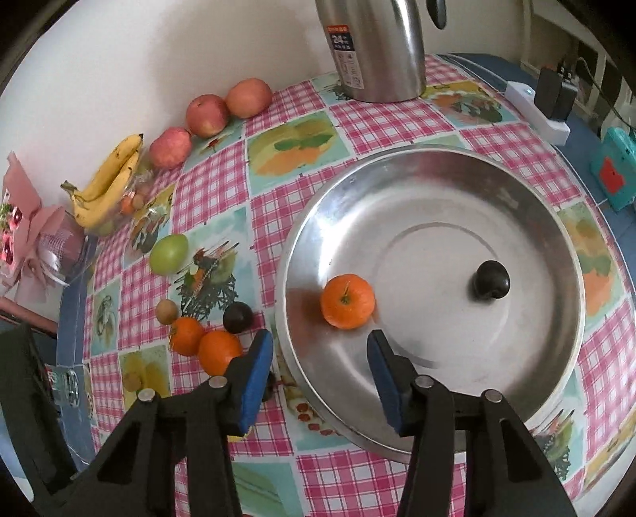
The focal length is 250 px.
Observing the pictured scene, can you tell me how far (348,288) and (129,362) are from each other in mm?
295

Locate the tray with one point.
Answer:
(572, 254)

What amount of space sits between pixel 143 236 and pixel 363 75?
15.08 inches

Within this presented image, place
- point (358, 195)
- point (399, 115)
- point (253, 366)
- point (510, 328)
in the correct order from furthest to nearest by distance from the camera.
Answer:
point (399, 115), point (358, 195), point (510, 328), point (253, 366)

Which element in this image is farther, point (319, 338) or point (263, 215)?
point (263, 215)

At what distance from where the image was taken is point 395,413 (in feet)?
0.205

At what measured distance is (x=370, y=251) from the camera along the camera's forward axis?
19.2 centimetres

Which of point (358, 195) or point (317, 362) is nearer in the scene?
point (317, 362)

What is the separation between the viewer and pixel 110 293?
0.295 m

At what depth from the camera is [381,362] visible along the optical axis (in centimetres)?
8.2

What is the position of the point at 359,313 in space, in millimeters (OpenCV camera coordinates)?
(27, 26, 155)

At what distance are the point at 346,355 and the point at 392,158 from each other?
162 mm

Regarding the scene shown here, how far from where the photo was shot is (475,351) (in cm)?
14.3

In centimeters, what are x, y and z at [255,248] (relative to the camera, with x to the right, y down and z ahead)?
(-5.8, -2.4, 22.7)

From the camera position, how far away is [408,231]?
0.189 m

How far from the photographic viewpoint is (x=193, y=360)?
207mm

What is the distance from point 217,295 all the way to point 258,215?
91 mm

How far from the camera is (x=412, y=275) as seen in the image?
177mm
